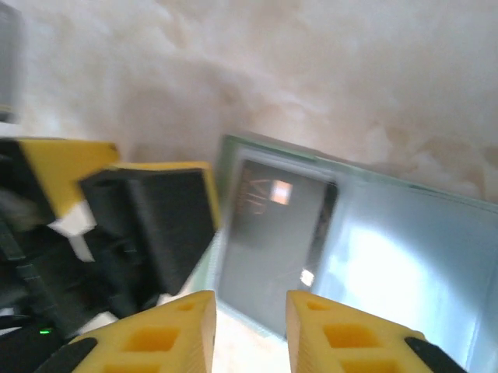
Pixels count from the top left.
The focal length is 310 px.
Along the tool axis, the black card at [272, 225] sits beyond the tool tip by 3.0 in.
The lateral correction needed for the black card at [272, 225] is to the right.
